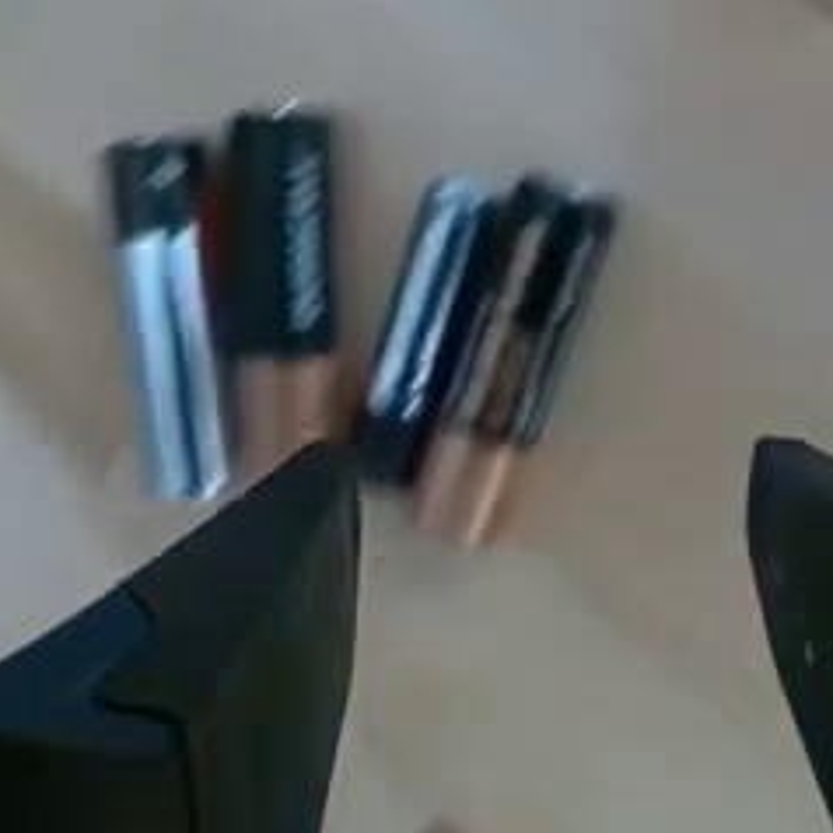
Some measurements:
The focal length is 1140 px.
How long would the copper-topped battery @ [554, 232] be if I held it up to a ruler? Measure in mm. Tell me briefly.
51 mm.
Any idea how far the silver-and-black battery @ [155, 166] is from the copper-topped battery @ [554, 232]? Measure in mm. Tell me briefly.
Just about 55 mm.
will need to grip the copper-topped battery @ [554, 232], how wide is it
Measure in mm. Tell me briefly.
It measures about 13 mm.
